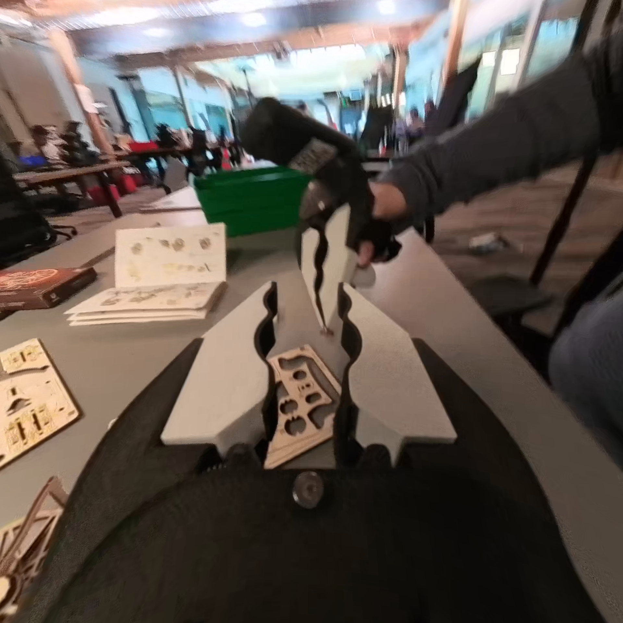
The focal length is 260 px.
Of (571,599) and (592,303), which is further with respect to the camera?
(592,303)

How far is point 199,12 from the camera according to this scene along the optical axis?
14.399 feet

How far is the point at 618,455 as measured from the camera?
19.2cm

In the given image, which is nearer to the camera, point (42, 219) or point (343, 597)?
point (343, 597)

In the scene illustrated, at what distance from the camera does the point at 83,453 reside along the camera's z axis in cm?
18.1

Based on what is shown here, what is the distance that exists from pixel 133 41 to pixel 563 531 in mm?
7683

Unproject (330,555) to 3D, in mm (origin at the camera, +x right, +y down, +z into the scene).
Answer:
(3, 39, 42)

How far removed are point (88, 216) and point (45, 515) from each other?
5.08 m

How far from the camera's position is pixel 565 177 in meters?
3.62

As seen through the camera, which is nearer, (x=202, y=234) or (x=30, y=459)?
(x=30, y=459)

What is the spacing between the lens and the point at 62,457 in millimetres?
179

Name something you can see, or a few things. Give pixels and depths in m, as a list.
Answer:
- open paper booklet (168, 266): 0.380 m
- black fingerless glove (377, 232): 0.215 m
- green plastic bin (249, 199): 0.503 m
- grey sleeve (499, 162): 0.256 m
- worktop (141, 354): 0.260 m
- brown box (43, 286): 0.355 m

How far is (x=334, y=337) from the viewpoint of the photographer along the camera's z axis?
26.0 centimetres

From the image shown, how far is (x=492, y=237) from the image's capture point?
6.733ft

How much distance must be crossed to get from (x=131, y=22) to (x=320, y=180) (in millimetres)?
7247

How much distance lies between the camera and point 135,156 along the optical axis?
12.580ft

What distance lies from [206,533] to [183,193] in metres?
1.13

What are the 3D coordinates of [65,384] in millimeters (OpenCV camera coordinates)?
(-221, 65, 235)
